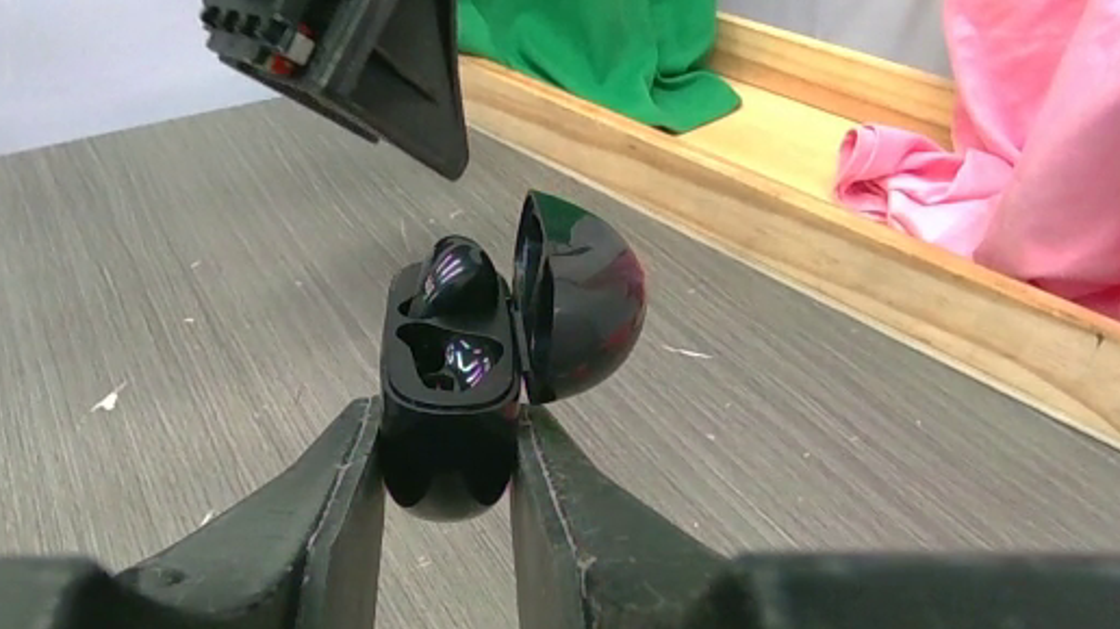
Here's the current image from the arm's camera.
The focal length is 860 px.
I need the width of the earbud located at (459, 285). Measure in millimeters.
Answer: 13 mm.
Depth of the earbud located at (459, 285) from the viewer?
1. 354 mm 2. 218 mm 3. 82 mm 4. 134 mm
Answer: 4
